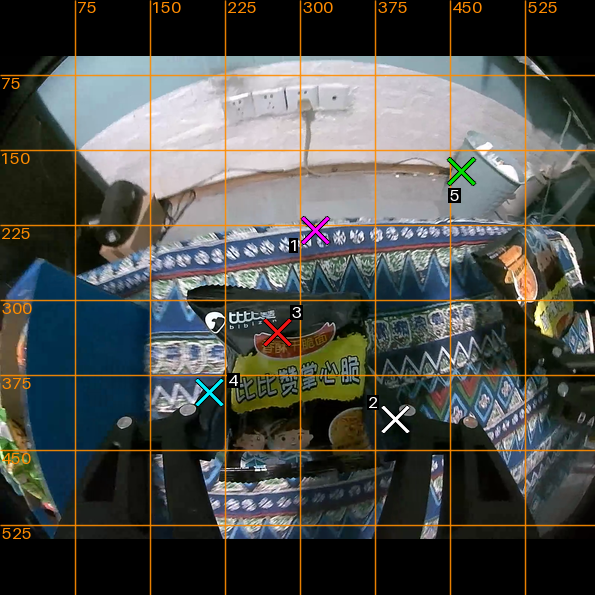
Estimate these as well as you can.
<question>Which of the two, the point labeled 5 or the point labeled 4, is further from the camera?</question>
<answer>point labeled 5</answer>
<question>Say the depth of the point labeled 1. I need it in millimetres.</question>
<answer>174</answer>
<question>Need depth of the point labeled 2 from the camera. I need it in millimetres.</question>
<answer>70</answer>
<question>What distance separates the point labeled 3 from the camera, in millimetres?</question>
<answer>92</answer>
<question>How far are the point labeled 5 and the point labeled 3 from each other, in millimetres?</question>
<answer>779</answer>
